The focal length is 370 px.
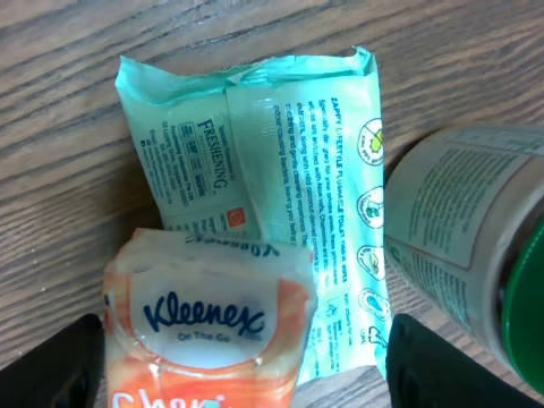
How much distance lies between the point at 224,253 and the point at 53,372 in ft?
0.143

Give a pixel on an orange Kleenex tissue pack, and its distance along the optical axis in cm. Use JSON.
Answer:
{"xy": [207, 317], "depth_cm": 8.3}

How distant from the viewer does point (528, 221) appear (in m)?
0.088

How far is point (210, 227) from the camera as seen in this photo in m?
0.109

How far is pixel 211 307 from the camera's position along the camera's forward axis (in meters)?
0.083

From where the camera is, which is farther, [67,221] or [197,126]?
[67,221]

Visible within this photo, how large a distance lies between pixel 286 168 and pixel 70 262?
0.276 feet

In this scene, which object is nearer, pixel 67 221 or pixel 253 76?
pixel 253 76

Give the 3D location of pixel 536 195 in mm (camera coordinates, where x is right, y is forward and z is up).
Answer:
(60, 89, 2)

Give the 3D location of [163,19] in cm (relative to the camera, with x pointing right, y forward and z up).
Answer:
(-3.4, 11.2, 5.7)

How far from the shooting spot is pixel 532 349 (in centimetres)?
8.8

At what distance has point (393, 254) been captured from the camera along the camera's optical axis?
5.38 inches

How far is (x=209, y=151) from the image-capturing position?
0.102 metres

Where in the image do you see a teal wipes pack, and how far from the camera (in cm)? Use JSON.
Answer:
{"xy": [263, 149], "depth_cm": 10.2}

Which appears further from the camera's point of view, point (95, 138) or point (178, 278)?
point (95, 138)

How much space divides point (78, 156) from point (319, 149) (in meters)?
0.078

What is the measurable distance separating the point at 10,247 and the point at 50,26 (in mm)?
74

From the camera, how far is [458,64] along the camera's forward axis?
0.447 feet

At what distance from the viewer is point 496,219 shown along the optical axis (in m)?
0.094

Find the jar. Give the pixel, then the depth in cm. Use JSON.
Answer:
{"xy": [490, 239], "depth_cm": 9.5}
